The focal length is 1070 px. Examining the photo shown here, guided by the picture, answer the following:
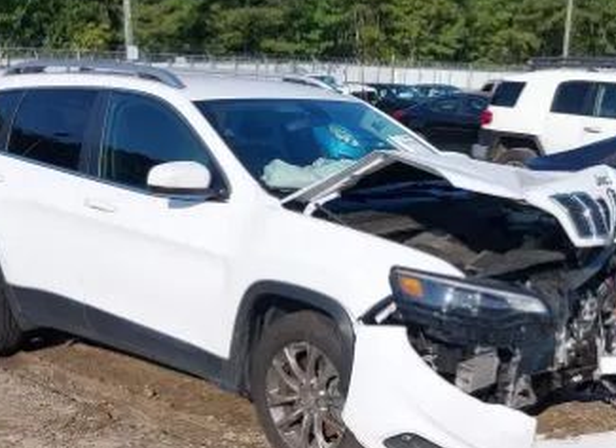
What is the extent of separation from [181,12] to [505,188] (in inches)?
2092

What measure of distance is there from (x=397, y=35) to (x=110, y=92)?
69750 millimetres

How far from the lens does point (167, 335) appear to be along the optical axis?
5.36 metres

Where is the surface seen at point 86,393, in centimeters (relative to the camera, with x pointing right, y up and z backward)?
(-125, -96, -608)

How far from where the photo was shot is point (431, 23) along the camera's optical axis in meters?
73.3

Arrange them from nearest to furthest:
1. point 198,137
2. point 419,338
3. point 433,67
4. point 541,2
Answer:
point 419,338, point 198,137, point 433,67, point 541,2

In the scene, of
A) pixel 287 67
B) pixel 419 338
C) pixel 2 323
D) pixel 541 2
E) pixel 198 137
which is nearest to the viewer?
pixel 419 338

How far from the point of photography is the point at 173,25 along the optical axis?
55.2 metres

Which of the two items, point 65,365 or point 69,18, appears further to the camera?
point 69,18

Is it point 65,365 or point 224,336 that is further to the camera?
point 65,365

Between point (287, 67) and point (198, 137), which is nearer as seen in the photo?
point (198, 137)

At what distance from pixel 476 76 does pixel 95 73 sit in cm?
5158

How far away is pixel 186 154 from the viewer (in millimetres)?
5394

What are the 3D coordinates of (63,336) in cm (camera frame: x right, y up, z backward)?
(-164, -76, -723)

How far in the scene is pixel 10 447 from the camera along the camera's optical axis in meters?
5.28

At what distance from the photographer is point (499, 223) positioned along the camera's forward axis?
511 cm

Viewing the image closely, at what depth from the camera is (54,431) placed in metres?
5.47

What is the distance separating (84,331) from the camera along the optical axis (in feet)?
19.5

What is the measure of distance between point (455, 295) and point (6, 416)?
2783 millimetres

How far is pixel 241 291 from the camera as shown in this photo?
4.94 meters

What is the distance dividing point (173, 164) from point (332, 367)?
1248mm

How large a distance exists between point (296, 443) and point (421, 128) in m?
17.7

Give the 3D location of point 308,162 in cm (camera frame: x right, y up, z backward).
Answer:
(0, 31, -542)
